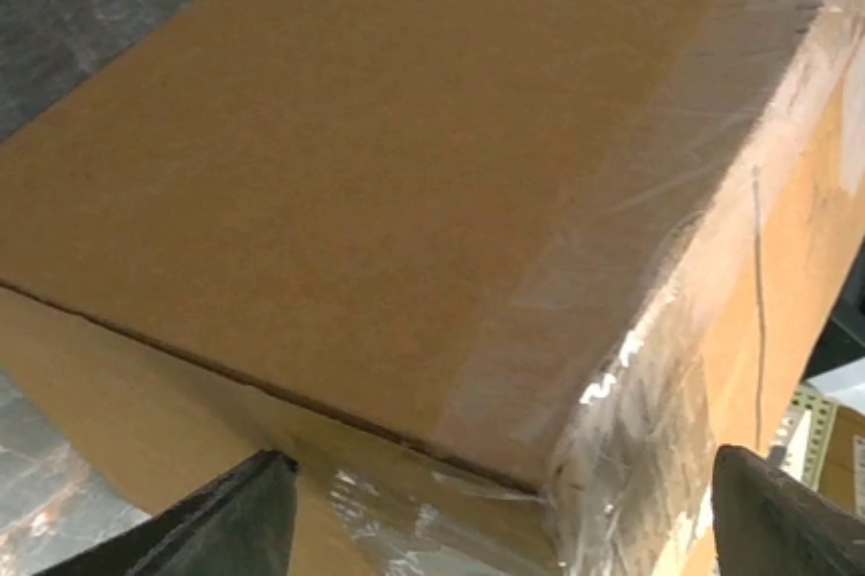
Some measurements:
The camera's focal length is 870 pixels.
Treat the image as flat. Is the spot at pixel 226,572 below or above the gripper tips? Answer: Below.
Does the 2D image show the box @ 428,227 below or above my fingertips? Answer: Above.
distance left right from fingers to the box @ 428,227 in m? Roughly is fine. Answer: Left 0.01 m.
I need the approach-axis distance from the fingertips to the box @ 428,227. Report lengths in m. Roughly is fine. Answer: Approximately 0.03 m.
